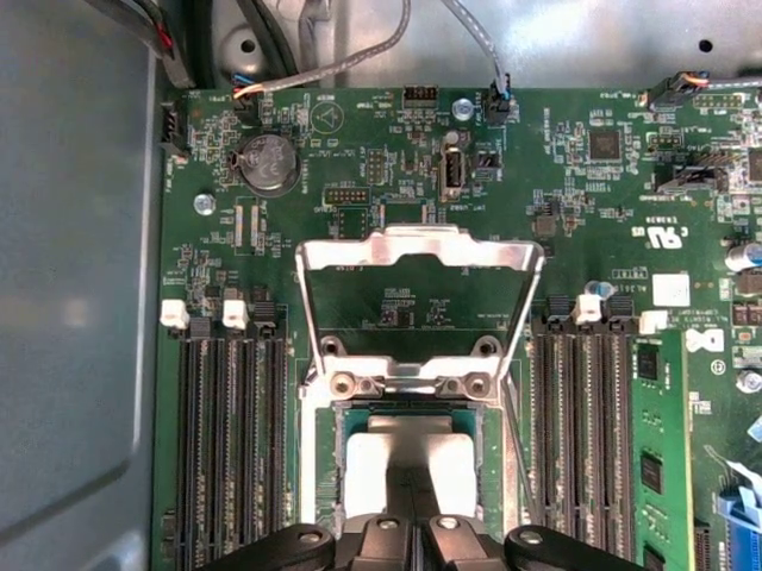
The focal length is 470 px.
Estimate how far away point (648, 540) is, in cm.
15.0
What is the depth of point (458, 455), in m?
0.157
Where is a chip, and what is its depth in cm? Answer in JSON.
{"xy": [604, 142], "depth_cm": 17.1}
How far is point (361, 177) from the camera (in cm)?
17.2
